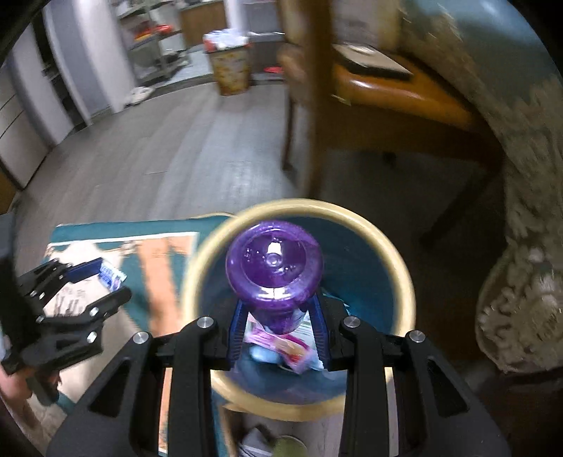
- depth from camera for the surface at column 434, row 240
- Maybe 47.5 centimeters.
- What distance is the surface at column 317, row 400 from the camera at?
- Close to 17.1 centimeters.
- What is the depth value of the surface at column 196, row 142?
- Somewhere near 80.6 centimeters.
- Estimate depth: the surface at column 403, row 283.
- Its depth is about 21.2 centimeters.
